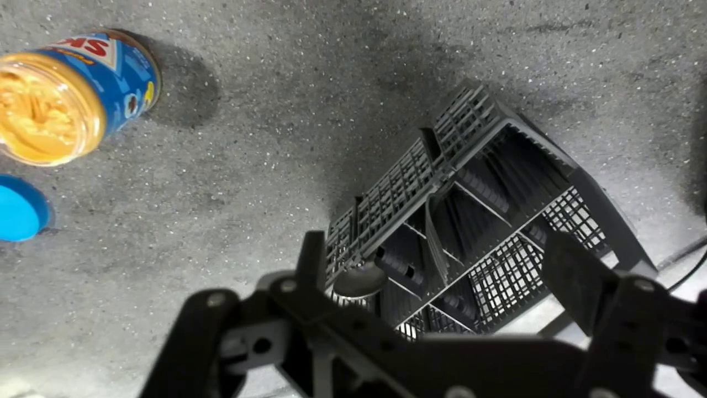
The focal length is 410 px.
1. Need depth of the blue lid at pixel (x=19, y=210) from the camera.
~0.415 m.
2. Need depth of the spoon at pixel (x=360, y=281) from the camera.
~0.291 m.
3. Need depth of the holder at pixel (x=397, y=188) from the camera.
~0.344 m.
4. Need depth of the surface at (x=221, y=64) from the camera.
~0.362 m.
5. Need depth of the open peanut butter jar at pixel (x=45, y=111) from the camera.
~0.263 m.
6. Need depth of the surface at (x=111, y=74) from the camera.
~0.294 m.
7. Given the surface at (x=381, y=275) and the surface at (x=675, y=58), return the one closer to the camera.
The surface at (x=381, y=275).
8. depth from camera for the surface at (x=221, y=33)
~0.350 m.
